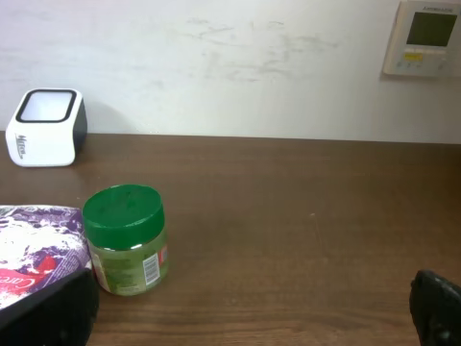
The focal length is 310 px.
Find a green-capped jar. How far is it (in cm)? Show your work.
Position in the image: (124, 210)
Opposite edges: (119, 186), (134, 294)
Apparent size = sqrt((134 - 119)^2 + (294 - 186)^2) = 109 px
Real size ≈ 10.0 cm
Distance = focal length * real size / apparent size = 310 * 10.0 / 109 = 28.4 cm
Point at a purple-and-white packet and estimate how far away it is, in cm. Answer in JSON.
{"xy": [15, 244], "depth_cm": 25.0}
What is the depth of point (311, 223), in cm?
40.4
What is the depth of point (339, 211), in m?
0.434
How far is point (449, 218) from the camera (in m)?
0.440
